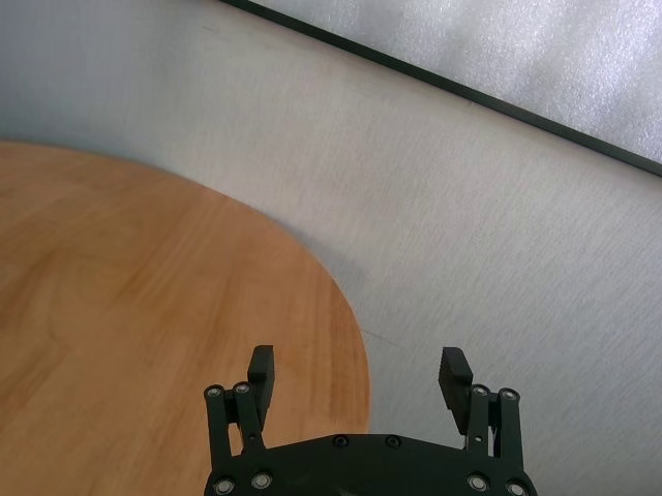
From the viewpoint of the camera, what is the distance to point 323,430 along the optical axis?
30.5 cm

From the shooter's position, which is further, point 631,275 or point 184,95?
point 184,95

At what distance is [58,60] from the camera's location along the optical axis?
1.894 feet

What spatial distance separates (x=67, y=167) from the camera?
509mm

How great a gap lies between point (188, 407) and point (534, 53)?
45.7 cm

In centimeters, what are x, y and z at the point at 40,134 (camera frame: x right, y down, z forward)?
(-45.6, -18.2, 63.4)

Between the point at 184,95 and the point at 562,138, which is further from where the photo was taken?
the point at 184,95

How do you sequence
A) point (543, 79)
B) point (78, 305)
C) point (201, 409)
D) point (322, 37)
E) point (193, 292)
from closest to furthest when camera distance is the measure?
point (201, 409) → point (78, 305) → point (193, 292) → point (543, 79) → point (322, 37)

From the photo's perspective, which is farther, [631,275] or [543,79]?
[631,275]

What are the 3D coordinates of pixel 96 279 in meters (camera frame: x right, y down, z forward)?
(-0.209, 0.026, 0.361)

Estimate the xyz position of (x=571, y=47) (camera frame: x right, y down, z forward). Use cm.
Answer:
(24.0, -20.3, 40.3)

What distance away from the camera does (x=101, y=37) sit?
548 mm

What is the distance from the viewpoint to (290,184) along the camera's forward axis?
564 millimetres

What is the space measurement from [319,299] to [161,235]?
0.620ft

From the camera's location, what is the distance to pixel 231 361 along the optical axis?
33.2 cm

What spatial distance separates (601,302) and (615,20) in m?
0.32

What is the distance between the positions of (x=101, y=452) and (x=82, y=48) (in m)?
0.56

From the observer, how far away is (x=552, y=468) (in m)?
0.64

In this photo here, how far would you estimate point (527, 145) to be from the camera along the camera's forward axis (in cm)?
46.8

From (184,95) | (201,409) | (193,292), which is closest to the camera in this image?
(201,409)

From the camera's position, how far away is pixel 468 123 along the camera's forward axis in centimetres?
47.6

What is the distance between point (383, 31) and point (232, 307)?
1.096ft

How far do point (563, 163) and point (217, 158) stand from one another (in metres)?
0.44
